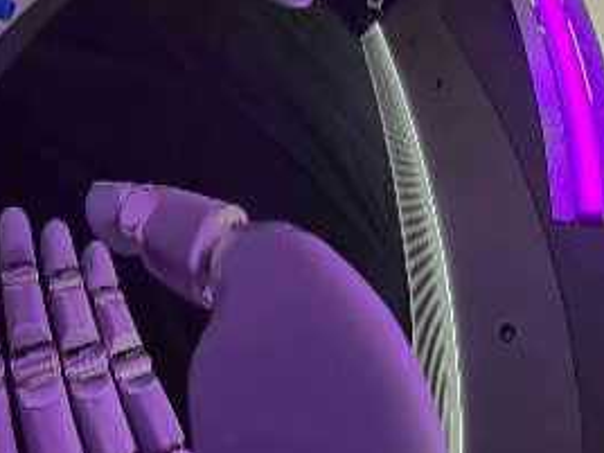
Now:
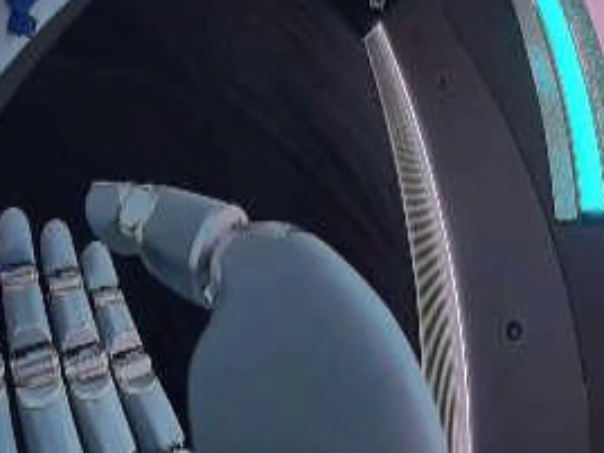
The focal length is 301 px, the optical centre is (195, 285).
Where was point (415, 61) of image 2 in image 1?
[412, 63]
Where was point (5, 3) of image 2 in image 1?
out of view
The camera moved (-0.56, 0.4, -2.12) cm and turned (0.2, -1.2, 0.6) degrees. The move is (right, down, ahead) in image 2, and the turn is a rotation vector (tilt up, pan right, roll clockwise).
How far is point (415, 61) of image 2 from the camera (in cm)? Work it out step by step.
In image 1: (412, 63)
Lens distortion: too large to triangulate
Depth ~ 172.3 cm
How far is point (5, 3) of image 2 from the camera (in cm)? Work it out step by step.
In image 1: out of view, so can't triangulate
Depth ~ 17.0 cm
